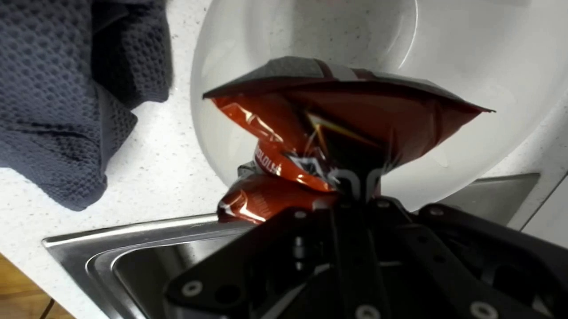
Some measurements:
lens-to-pixel x=298, y=42 distance - 21 centimetres
packet pixel - x=413, y=114
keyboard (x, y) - no keyboard in this image
